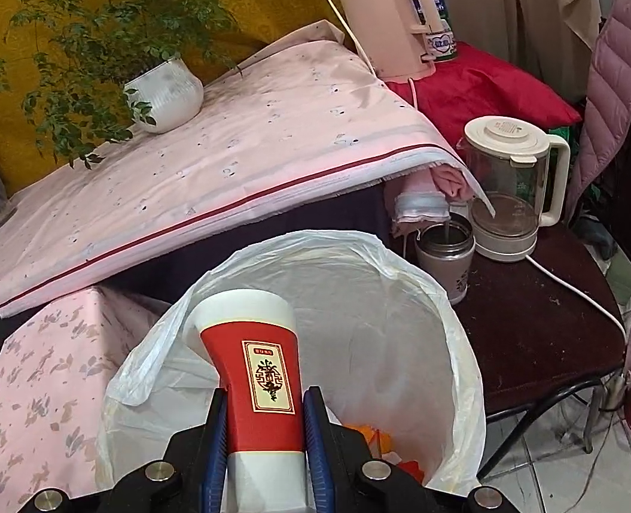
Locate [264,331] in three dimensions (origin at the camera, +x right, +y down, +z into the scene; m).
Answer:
(-0.018, 0.026, 0.126)

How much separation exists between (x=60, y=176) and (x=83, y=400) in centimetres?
93.3

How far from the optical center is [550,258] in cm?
55.6

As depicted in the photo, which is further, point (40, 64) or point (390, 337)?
point (40, 64)

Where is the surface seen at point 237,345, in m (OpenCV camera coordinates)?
(-0.026, 0.029, 0.118)

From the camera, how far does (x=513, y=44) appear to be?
0.817m

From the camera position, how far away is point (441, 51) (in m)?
0.670

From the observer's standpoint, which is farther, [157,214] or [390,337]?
[157,214]

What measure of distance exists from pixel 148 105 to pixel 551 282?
791 mm

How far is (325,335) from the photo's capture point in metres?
0.332

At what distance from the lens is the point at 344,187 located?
0.341 m

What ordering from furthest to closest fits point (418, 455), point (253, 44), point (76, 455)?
1. point (253, 44)
2. point (418, 455)
3. point (76, 455)

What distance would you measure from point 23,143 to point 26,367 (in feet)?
3.281

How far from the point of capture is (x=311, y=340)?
1.112 ft

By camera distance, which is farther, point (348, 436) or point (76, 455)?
point (76, 455)

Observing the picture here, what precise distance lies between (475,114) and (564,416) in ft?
2.467

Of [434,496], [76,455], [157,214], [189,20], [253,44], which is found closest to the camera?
[434,496]

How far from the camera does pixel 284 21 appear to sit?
78.4cm

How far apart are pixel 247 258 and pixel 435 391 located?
177mm

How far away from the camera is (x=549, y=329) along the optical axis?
470 millimetres

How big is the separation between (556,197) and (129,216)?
2.187 ft

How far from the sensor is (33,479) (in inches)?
8.00

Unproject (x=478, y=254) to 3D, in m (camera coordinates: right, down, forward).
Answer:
(0.285, -0.011, 0.607)
